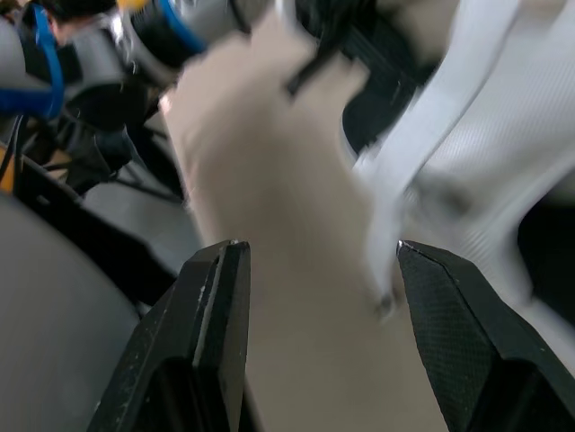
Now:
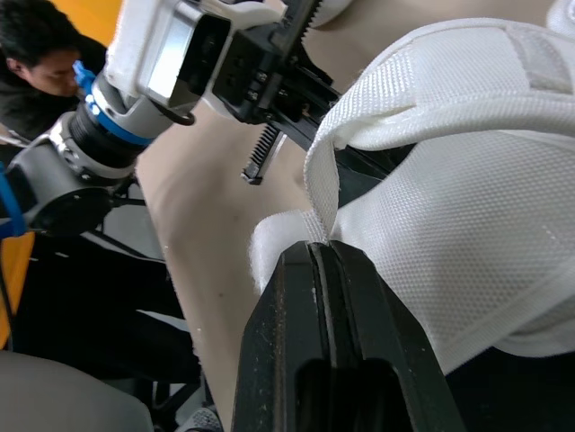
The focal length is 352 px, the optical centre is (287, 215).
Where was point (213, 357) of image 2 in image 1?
hidden
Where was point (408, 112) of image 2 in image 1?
moved
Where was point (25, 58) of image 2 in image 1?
[61, 12]
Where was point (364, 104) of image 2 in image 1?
moved
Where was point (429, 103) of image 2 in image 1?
moved
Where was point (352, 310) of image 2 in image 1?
on the gripper
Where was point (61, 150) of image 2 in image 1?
[118, 39]
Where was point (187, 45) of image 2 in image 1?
out of view
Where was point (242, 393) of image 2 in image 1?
on the gripper
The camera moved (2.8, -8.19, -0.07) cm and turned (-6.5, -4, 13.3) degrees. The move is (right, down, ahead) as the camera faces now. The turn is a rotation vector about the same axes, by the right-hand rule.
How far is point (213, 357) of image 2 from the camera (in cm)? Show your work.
Match in image 1: hidden, so can't triangulate
Estimated depth ≈ 25.9 cm
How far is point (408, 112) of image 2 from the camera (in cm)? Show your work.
Match in image 1: it moved, so can't triangulate
Estimated depth ≈ 7.5 cm
